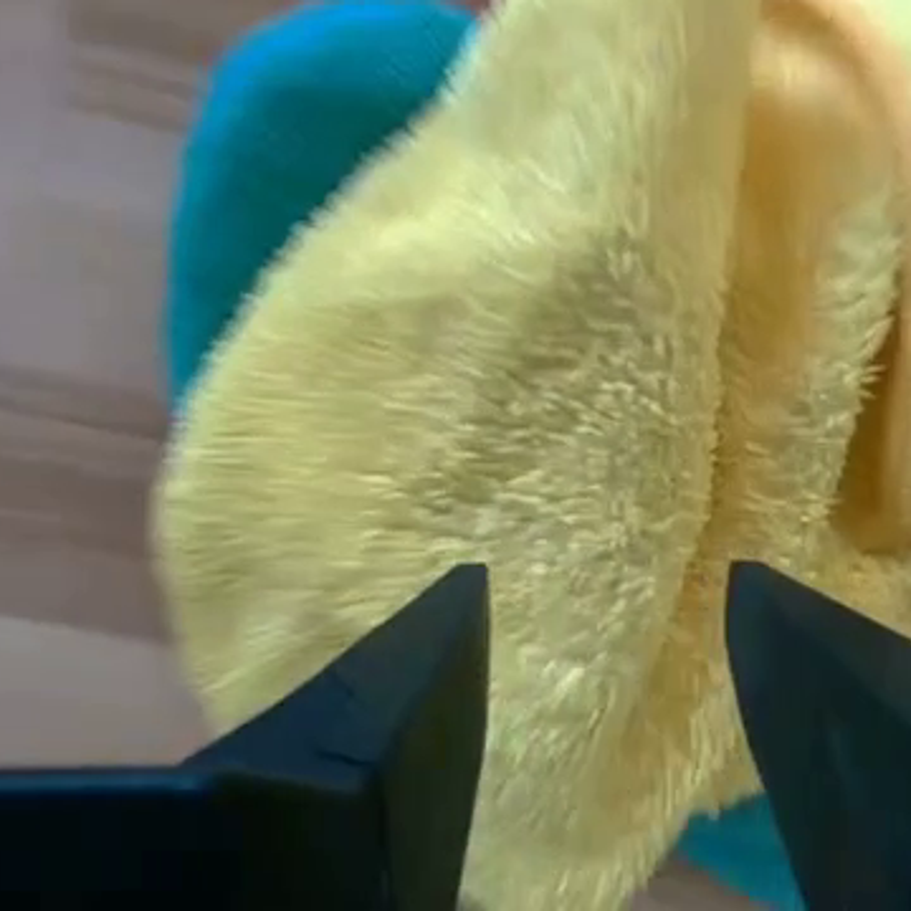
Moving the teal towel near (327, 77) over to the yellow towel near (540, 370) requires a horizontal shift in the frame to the right.
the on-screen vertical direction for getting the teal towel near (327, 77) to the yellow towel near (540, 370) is down
